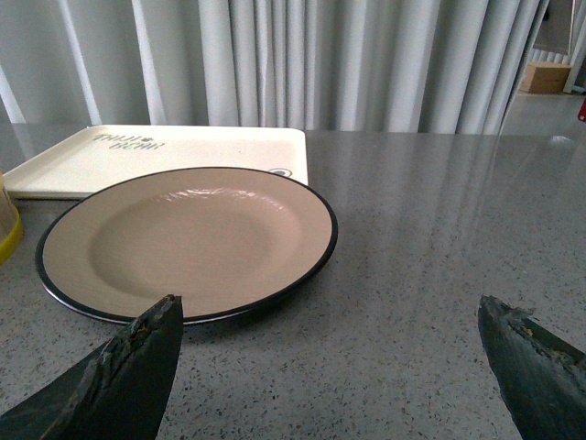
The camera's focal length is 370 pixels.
Gripper pointing at the plate @ (224, 238) with under 5 centimetres of offset from its axis? Answer yes or no. no
What's the depth of the plate @ (224, 238) in this frame, in centimetres? No need to be exact. Just the number. 33
